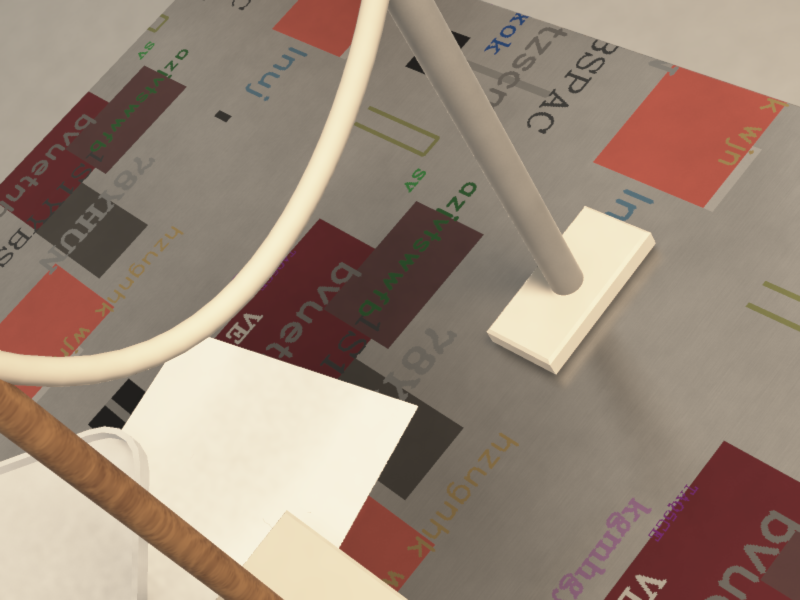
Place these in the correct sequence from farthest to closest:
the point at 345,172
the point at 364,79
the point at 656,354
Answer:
the point at 345,172 → the point at 656,354 → the point at 364,79

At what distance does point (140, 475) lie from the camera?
2.773ft

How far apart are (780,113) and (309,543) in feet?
1.268

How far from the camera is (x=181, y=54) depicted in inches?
43.55

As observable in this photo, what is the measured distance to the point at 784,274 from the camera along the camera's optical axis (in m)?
0.741

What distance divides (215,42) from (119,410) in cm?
35.2

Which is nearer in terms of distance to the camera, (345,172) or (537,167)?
(537,167)

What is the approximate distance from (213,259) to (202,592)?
261 millimetres

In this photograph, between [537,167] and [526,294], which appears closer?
[526,294]

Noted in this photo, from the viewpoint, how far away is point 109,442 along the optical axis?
0.884 metres

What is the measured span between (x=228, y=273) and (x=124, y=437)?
0.462 feet

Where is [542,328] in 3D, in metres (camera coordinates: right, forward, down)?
(0.084, 0.771, 0.017)

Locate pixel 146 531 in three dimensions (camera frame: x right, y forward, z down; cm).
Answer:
(-11.8, 60.8, 10.7)

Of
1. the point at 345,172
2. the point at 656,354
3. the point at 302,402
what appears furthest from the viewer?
the point at 345,172

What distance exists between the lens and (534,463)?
29.17 inches

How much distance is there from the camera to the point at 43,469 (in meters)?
0.896

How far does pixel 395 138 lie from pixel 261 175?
10.9 centimetres

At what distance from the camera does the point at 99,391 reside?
0.921 meters

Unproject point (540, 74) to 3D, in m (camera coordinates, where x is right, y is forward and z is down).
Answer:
(0.098, 0.913, -0.157)

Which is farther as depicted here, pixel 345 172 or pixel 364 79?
pixel 345 172

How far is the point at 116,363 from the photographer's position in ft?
1.847

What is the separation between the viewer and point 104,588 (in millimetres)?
816

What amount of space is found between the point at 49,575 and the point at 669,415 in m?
0.407
